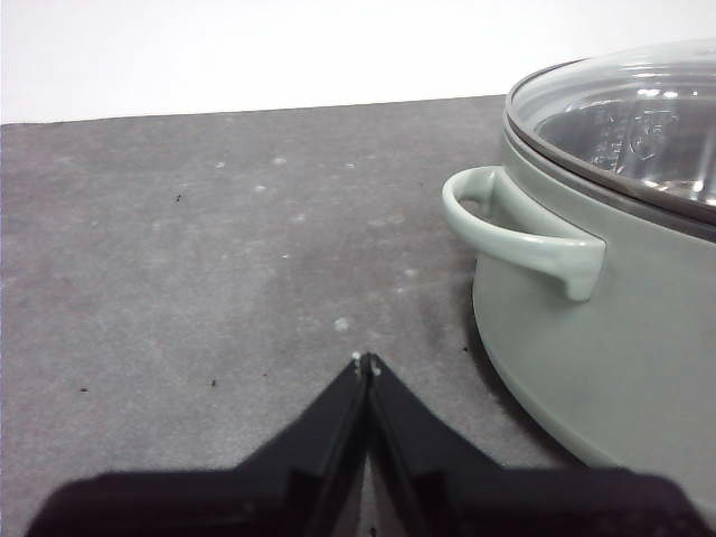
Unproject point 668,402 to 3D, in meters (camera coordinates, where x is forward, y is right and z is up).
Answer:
(0.169, 0.100, -0.044)

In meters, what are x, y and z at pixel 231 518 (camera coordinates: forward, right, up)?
(0.052, -0.014, -0.026)

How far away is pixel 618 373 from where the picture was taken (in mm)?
181

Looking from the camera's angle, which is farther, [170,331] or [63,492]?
[170,331]

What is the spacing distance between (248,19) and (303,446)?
684 millimetres

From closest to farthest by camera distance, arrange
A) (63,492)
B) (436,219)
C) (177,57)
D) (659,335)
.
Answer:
(63,492) → (659,335) → (436,219) → (177,57)

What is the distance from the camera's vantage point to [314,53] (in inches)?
27.01

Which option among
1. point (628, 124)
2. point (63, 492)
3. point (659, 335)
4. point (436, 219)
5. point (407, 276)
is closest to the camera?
point (63, 492)

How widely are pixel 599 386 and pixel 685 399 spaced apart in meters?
0.029

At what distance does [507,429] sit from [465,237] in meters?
0.118

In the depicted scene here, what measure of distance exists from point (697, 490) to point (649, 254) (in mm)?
84

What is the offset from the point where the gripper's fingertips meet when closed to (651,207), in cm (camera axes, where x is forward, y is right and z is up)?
(2.3, 8.7, 4.6)

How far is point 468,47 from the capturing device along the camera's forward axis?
2.309 ft

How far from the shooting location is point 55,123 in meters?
0.689

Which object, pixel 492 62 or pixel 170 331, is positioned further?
pixel 492 62

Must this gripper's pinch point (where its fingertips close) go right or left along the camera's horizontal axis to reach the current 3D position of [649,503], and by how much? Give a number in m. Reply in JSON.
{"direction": "right", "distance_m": 0.029}

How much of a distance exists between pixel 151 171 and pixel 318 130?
0.205 m

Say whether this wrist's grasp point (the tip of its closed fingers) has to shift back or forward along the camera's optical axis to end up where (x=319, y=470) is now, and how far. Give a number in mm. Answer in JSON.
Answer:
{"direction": "back", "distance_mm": 55}

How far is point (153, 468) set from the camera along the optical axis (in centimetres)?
24.1

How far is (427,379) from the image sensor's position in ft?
0.926

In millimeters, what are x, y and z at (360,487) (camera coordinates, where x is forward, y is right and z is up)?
(118, -1, -50)

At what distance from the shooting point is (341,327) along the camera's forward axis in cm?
32.2

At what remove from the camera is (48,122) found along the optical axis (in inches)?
27.47

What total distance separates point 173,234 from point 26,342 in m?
0.142

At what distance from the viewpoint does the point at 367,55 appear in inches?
27.37

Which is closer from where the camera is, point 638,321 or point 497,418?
point 638,321

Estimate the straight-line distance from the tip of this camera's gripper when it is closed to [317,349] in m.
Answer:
0.177
